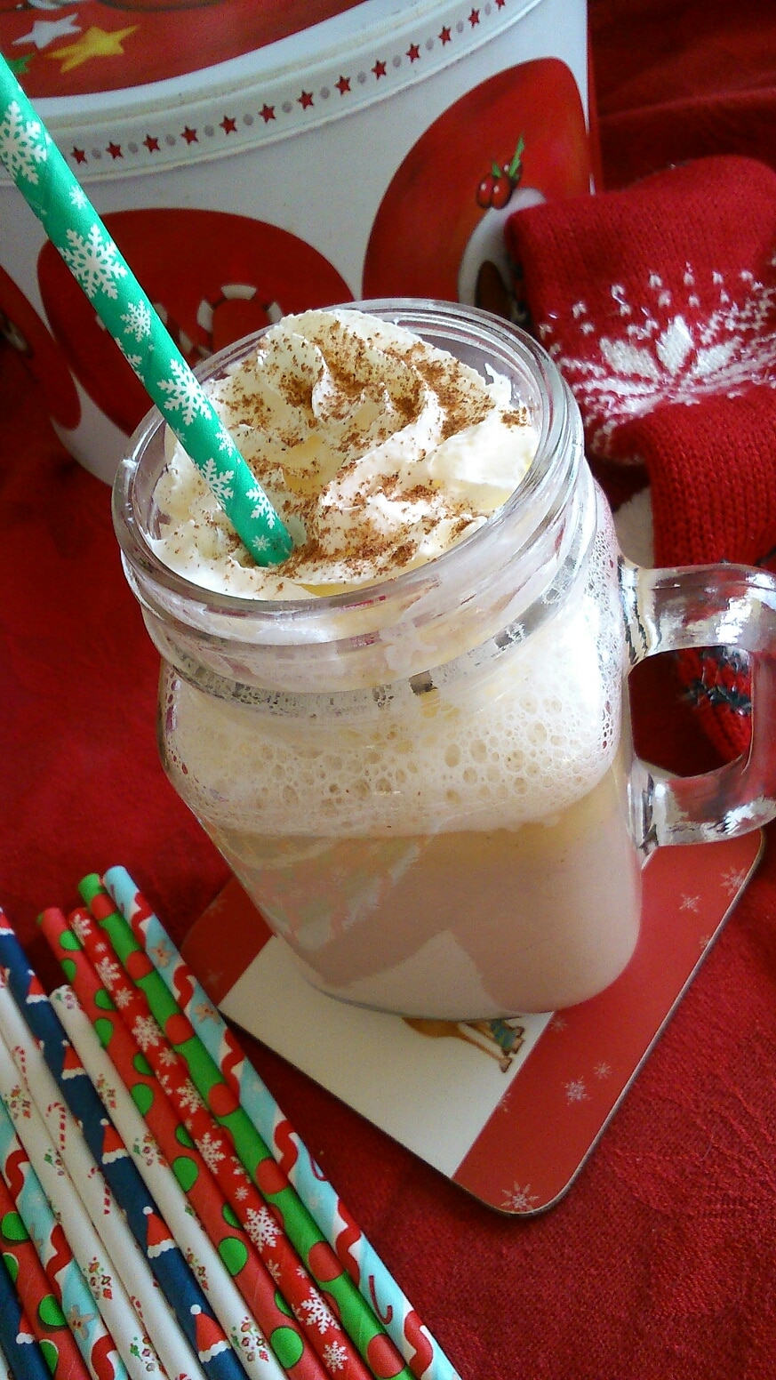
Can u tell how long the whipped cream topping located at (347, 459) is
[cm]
6.3

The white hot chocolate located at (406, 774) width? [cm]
7.7

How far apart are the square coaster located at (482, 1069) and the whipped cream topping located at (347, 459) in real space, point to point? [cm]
12.9

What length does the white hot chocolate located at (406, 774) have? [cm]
11.9

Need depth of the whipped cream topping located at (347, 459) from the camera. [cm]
23.9

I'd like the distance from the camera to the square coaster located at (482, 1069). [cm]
29.2

